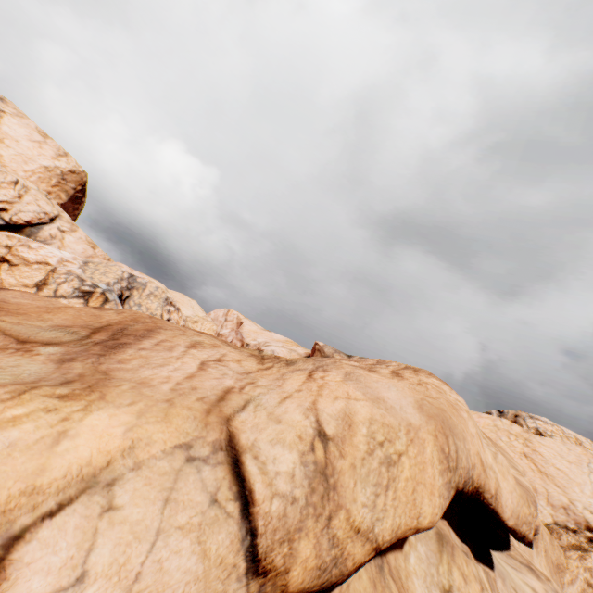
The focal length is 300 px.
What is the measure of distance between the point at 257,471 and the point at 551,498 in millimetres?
28191

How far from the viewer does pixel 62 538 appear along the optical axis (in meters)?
2.50

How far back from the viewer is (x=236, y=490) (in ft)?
11.8

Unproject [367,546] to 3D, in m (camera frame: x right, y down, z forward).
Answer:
(0.97, 3.41, 4.05)

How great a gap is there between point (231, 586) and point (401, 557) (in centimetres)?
356

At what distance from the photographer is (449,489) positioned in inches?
210

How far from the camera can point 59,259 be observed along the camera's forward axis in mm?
30234

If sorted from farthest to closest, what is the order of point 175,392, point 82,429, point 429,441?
point 429,441
point 175,392
point 82,429

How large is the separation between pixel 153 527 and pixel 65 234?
133 ft

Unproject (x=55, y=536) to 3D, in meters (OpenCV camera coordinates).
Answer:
(-2.01, 2.00, 2.47)

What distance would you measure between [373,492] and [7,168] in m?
68.4

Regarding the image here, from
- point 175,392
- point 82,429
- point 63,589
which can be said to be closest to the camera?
point 63,589

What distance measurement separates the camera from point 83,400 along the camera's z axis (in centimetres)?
331

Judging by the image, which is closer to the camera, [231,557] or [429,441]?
[231,557]

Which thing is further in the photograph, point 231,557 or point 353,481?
point 353,481

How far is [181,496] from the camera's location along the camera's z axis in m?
3.28

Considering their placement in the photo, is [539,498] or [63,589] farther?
[539,498]

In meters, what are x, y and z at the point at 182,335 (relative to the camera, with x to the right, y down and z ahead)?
(-2.67, 0.93, 6.98)

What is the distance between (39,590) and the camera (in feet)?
7.61

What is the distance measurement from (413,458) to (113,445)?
179 inches

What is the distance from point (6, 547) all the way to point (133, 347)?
11.2 feet

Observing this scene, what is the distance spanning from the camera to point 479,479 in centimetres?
627

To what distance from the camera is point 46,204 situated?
105 feet
